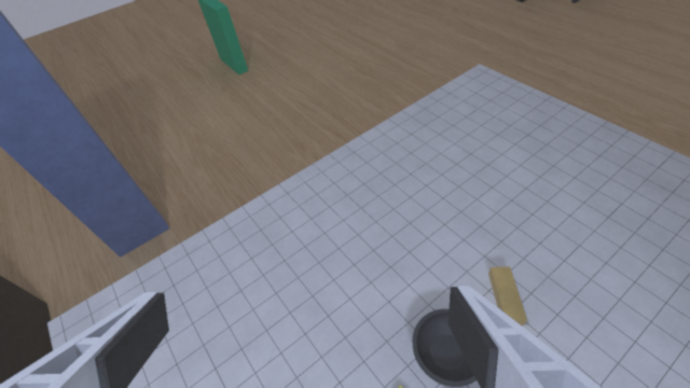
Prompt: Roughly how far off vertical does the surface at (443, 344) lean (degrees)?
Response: 90

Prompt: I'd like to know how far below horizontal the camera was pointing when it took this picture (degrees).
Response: 49

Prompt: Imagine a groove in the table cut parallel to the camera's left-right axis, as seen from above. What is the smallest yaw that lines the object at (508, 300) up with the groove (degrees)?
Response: 90

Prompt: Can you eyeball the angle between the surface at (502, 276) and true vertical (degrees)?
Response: 90

